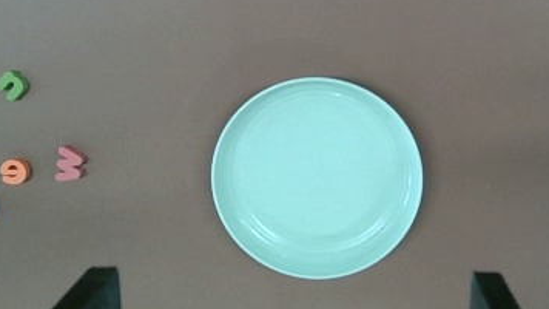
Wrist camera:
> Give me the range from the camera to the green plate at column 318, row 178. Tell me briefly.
The depth of the green plate at column 318, row 178 is 57.6 cm.
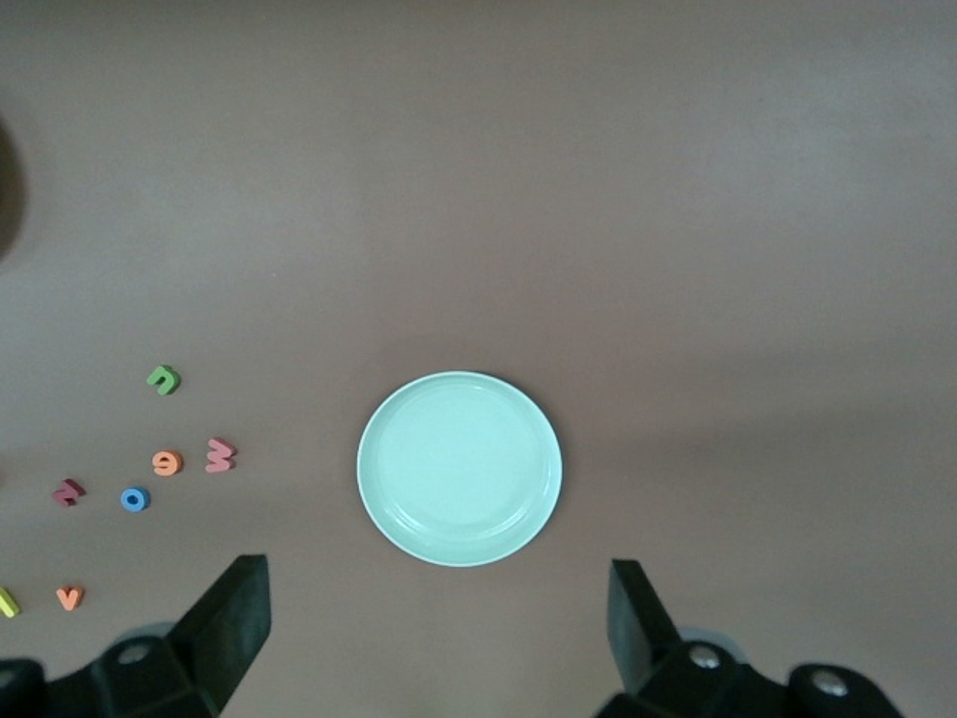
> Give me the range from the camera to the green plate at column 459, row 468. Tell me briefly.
The depth of the green plate at column 459, row 468 is 57.6 cm.
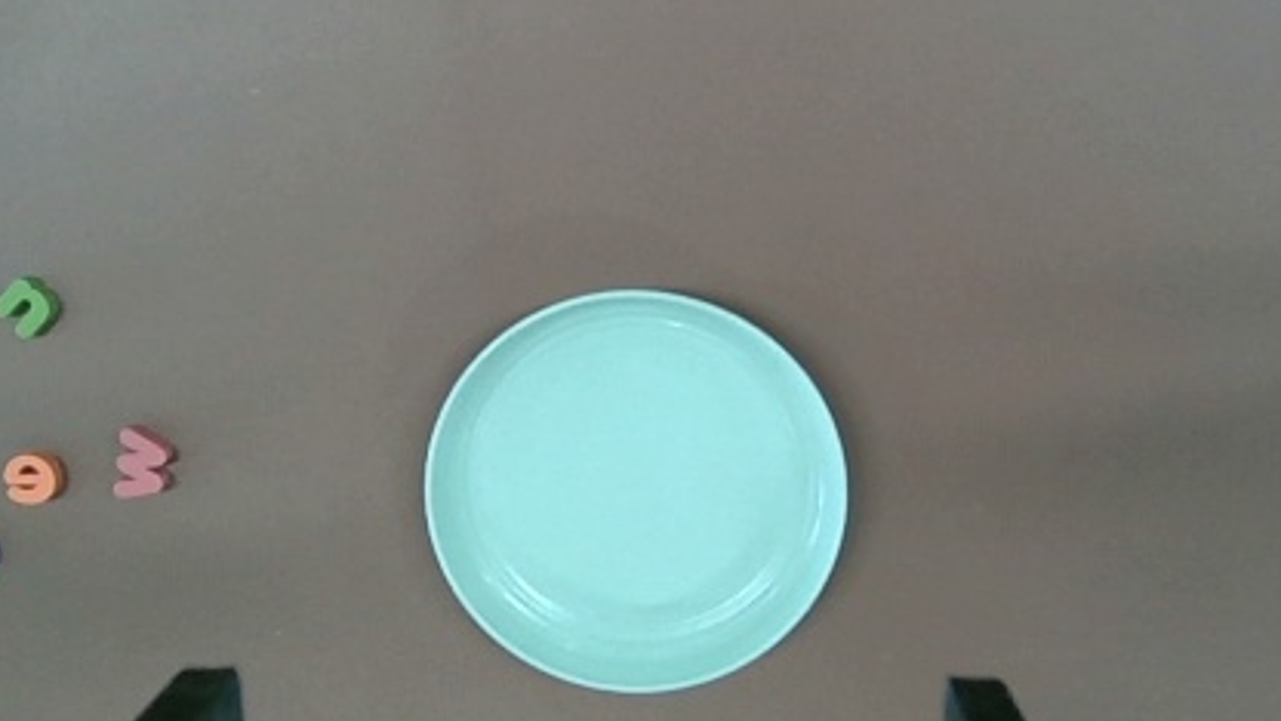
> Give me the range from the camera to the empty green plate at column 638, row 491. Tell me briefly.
The depth of the empty green plate at column 638, row 491 is 57.6 cm.
